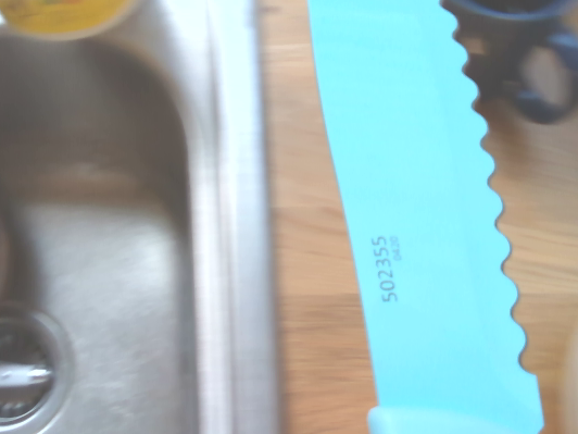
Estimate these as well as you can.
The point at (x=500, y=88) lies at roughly 361 mm from the camera.
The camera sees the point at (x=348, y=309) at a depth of 350 mm.
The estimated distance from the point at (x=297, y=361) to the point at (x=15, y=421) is 321 mm.
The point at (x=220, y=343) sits 341 mm from the camera.
